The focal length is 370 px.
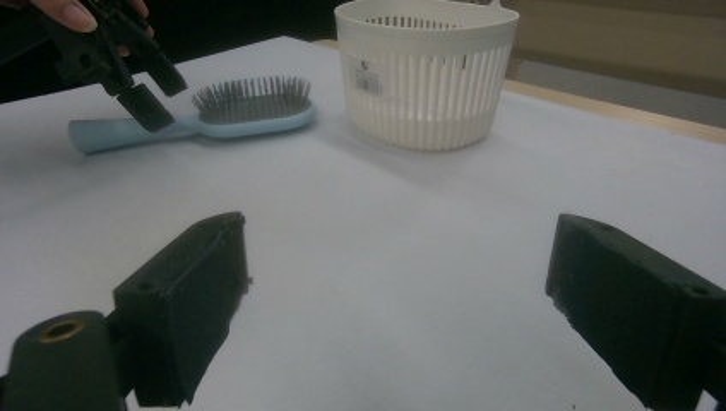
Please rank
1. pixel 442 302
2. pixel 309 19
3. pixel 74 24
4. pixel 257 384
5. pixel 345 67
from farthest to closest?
pixel 309 19 > pixel 345 67 > pixel 74 24 > pixel 442 302 > pixel 257 384

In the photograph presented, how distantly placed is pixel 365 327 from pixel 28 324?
0.176 meters

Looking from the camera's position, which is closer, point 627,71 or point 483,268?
point 483,268

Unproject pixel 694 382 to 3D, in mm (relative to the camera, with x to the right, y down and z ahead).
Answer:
(56, 30, 63)

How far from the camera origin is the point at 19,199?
0.281 metres

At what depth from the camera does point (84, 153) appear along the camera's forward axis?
33.0 centimetres

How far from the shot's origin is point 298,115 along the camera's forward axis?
35.3 cm

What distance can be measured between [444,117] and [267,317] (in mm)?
207

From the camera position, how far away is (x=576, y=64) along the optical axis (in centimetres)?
149.2

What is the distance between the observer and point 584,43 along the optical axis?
143.5cm

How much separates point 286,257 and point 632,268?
0.188 meters

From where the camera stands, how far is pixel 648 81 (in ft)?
4.439

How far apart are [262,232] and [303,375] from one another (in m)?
0.106

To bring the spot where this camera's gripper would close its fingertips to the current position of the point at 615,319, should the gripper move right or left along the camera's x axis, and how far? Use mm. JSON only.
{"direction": "right", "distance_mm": 42}

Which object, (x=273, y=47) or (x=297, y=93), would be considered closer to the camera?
(x=297, y=93)

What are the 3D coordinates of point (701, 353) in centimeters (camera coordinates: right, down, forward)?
(5.6, 2.4, 6.1)

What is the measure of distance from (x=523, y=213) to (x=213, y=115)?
0.285 m

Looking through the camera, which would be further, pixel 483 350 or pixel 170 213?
pixel 170 213

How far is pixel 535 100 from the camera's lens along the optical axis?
405 mm

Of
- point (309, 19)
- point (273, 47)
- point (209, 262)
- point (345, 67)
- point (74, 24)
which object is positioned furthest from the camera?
point (309, 19)

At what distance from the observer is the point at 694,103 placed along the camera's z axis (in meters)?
1.293

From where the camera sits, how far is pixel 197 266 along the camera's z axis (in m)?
0.071

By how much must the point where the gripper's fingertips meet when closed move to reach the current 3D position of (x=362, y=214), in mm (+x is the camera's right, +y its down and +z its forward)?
(-9, 0, 148)

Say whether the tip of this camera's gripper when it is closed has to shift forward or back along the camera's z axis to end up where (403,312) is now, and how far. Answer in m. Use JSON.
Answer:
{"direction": "forward", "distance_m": 0.084}

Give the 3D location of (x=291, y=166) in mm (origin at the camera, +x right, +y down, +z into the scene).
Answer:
(-59, -32, 311)

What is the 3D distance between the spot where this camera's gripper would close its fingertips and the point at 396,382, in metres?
0.092

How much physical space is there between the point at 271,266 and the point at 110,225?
126 mm
